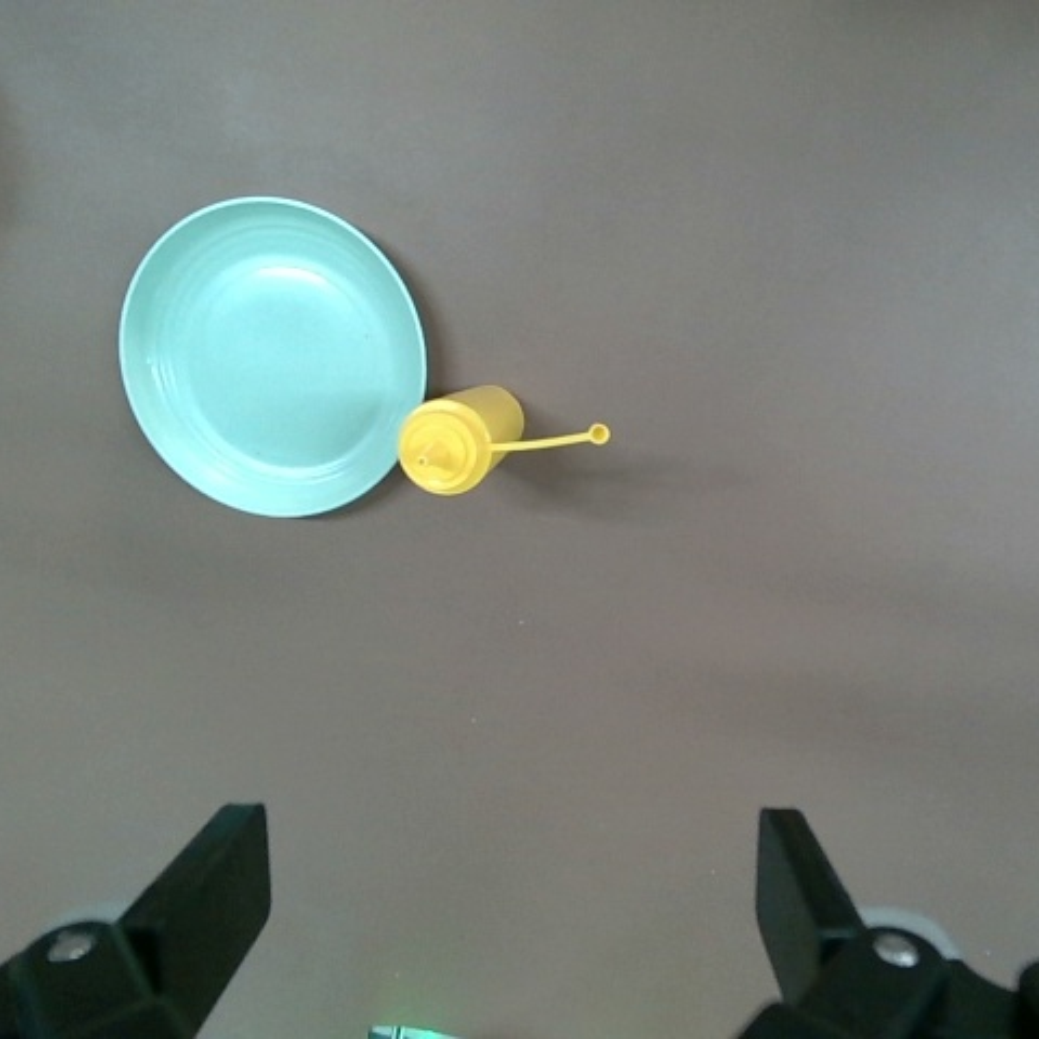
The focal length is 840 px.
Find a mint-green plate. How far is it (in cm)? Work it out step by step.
Position in the image: (271, 334)
Edges: (210, 495), (330, 214)
Span in pixels = sqrt((330 - 210)^2 + (495 - 214)^2) = 306 px
True span: about 19.8 cm
Distance from the camera = focal length * true span / span in pixels = 840 * 19.8 / 306 = 54.4 cm
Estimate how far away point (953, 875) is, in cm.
60.6
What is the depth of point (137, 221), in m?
0.537
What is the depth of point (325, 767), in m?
0.618
